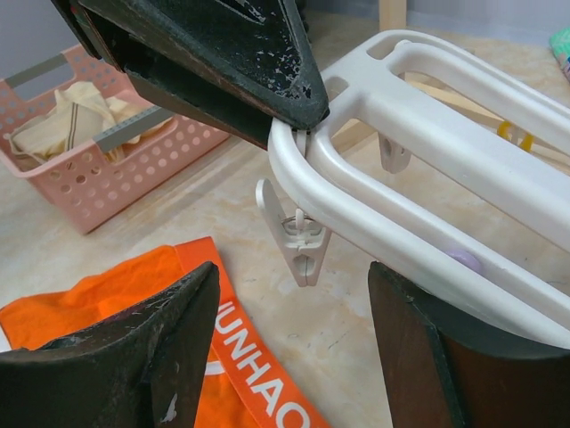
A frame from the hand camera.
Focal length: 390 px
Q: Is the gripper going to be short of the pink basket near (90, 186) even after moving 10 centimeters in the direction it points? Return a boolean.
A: true
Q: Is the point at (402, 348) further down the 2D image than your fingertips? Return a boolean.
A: true
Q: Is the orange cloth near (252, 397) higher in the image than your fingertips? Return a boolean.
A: false
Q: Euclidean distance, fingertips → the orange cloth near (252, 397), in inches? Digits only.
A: 4.6
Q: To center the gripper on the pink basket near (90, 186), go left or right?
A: left
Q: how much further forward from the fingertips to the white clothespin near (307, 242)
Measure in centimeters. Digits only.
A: 1.3
